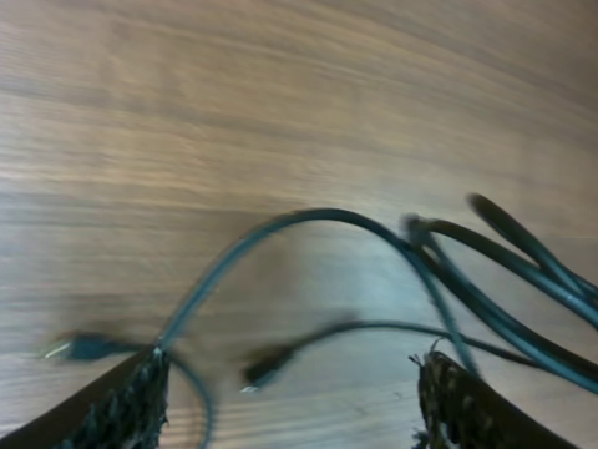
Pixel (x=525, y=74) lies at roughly 392 millimetres from the camera.
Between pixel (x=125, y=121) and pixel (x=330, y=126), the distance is 137 millimetres.
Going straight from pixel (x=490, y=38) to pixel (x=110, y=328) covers 392 millimetres.
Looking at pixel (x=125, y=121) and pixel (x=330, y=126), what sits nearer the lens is pixel (x=125, y=121).
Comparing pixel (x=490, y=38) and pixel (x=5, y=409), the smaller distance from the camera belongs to pixel (x=5, y=409).
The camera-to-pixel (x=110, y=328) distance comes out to 225 millimetres.
